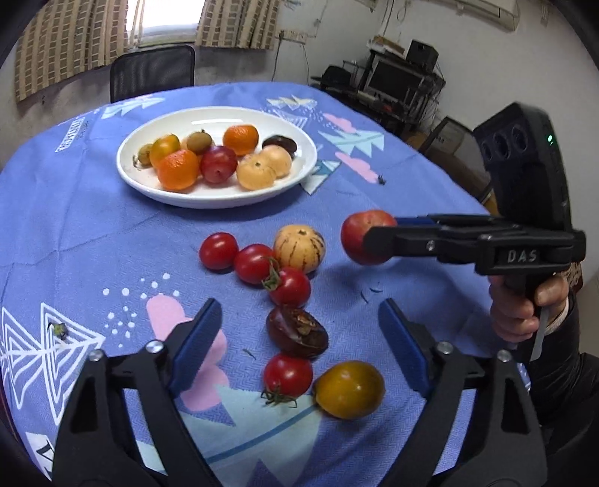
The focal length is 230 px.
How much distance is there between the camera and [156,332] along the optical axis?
0.129 metres

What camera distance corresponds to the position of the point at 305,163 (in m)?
0.266

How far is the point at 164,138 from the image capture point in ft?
0.687

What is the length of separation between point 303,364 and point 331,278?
0.089 meters

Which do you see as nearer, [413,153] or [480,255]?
[480,255]

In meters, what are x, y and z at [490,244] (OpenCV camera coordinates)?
(0.088, 0.003, 0.078)

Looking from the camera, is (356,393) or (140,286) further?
(140,286)

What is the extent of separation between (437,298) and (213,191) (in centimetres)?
26.0

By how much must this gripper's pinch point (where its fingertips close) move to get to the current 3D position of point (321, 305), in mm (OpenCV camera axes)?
(17, 18, 45)

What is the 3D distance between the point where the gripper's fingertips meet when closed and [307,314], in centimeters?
2.1

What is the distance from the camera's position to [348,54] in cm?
136.1

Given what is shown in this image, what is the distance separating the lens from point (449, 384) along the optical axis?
0.158ft

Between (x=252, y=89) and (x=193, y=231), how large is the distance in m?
0.509

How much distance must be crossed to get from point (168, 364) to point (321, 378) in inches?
3.61

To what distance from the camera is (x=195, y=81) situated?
1028 millimetres

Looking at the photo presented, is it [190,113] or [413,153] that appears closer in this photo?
[190,113]

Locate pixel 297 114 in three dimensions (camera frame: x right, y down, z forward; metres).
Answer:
(-0.004, -0.266, 0.447)

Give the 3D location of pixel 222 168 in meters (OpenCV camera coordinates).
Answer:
(-0.077, -0.069, 0.213)

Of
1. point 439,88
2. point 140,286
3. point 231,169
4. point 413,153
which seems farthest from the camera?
point 439,88

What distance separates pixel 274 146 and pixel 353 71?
5.536 feet

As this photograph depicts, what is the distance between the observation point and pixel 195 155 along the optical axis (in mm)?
208

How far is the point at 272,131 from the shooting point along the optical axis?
1.099ft

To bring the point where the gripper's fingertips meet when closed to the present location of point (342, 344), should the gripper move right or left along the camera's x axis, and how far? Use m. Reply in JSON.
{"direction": "right", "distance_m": 0.032}

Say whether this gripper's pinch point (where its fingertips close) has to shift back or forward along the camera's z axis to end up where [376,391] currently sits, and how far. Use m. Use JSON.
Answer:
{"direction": "back", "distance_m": 0.025}

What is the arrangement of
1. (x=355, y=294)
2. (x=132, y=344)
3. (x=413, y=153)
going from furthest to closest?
1. (x=413, y=153)
2. (x=355, y=294)
3. (x=132, y=344)

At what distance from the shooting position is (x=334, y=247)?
21.9 cm

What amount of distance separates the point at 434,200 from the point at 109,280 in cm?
44.3
